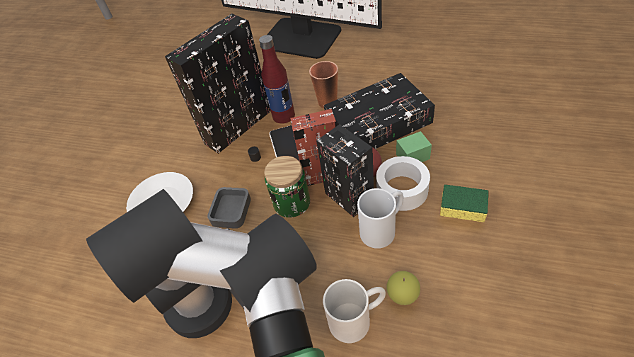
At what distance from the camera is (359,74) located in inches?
48.65

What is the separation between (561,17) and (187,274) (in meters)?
1.294

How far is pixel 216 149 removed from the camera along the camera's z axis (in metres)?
1.093

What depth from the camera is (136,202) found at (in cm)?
102.0

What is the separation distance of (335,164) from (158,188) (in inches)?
17.97

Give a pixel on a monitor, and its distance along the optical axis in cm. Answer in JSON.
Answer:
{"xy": [308, 32], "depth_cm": 135.9}

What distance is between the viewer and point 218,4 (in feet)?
5.164

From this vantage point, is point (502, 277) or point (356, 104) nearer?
point (502, 277)

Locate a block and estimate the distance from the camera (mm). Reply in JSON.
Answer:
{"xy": [414, 146], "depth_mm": 980}

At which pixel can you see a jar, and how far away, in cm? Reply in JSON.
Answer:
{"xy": [287, 186], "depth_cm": 87.5}

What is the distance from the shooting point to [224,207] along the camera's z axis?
0.991 metres

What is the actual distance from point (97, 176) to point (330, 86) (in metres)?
0.622

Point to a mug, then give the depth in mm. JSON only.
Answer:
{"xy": [378, 208], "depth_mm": 896}

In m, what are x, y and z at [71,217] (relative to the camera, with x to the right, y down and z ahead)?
(-0.570, 0.089, 1.030)

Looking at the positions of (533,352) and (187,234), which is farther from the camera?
(533,352)

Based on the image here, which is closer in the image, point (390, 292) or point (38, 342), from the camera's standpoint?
point (390, 292)

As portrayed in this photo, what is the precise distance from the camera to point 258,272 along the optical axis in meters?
0.535

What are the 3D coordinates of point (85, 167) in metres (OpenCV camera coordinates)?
(-0.587, -0.028, 1.129)

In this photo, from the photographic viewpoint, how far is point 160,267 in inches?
20.15

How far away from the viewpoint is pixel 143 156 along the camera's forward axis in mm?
1129

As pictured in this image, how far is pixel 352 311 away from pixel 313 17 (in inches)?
34.11
